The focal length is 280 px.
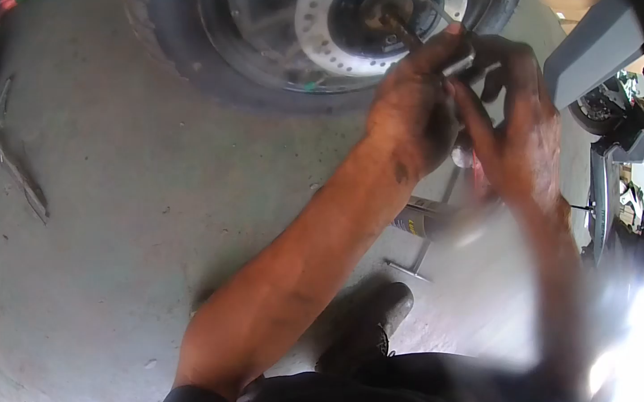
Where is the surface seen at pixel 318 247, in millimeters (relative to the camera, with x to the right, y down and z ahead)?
(-2, 32, 188)

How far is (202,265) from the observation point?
0.406 meters

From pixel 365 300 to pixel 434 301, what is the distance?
0.262 metres

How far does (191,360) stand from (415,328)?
673mm

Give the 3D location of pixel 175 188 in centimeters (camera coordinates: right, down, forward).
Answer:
(-21.8, -2.5, 37.1)

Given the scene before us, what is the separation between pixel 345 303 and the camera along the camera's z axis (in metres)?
0.561

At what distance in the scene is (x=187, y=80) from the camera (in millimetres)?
243

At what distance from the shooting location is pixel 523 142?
142 mm

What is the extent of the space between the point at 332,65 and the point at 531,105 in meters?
0.194

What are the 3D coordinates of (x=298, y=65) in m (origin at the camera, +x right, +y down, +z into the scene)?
(-0.026, -0.171, 0.313)

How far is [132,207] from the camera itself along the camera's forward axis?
34.1cm

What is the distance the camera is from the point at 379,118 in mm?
182

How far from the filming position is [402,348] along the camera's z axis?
2.230 feet

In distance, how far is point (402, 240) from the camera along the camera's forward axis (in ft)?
2.036

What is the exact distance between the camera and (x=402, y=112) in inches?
6.78

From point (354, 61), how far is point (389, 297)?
469 millimetres
